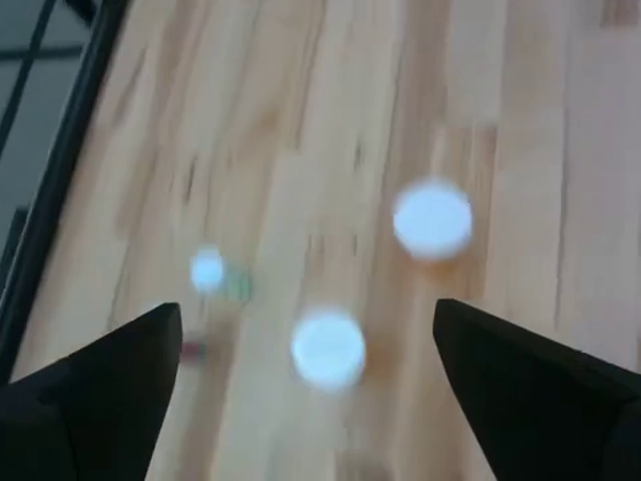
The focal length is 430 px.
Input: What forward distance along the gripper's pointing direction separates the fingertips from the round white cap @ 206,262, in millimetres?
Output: 189
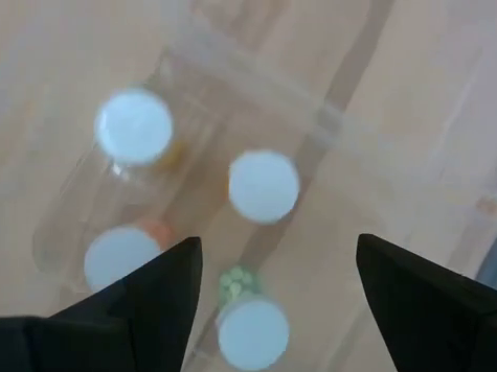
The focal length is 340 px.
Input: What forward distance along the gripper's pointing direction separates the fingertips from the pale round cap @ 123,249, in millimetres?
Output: 8
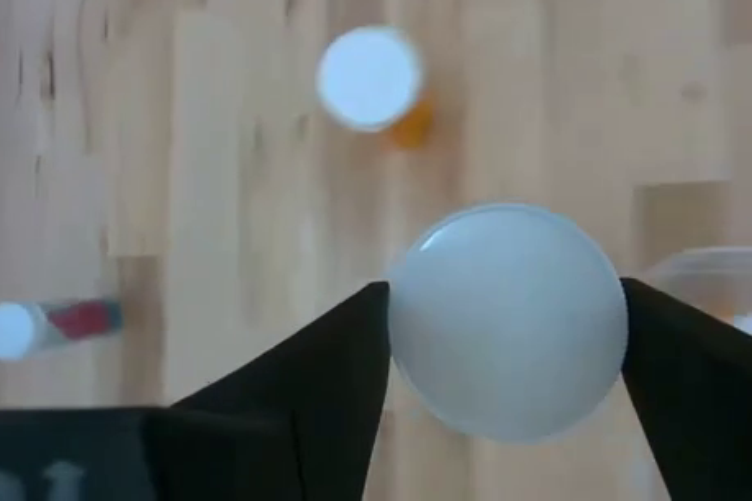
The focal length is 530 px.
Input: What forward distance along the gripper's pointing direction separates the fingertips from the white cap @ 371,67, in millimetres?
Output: 145
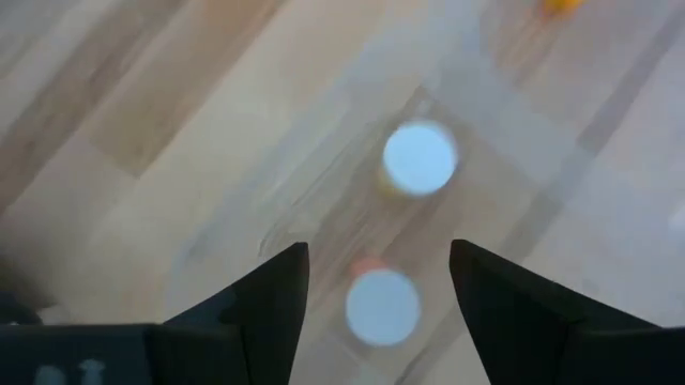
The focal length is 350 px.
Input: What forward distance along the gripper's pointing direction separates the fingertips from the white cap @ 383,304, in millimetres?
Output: 8
